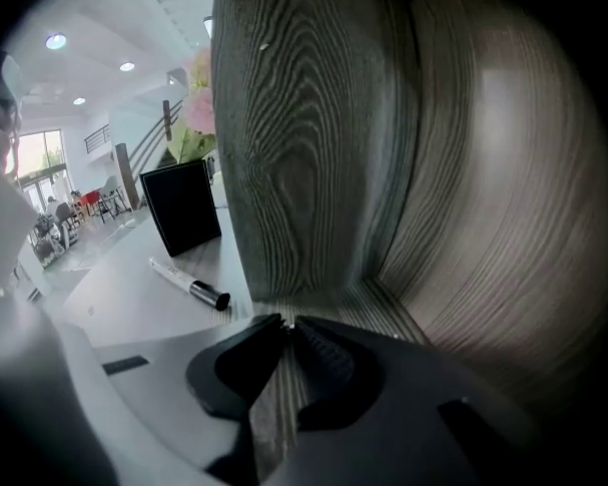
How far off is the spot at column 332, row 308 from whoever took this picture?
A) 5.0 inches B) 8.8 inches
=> A
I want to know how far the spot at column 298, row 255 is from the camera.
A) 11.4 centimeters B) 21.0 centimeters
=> A
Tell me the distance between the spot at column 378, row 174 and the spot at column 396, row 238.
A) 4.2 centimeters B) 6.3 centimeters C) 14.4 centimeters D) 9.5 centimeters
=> B
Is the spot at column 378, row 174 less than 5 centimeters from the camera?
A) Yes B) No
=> B
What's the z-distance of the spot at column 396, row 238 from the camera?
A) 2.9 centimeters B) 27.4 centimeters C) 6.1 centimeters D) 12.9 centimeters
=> D
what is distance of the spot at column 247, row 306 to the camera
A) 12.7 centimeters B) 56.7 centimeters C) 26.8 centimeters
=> A
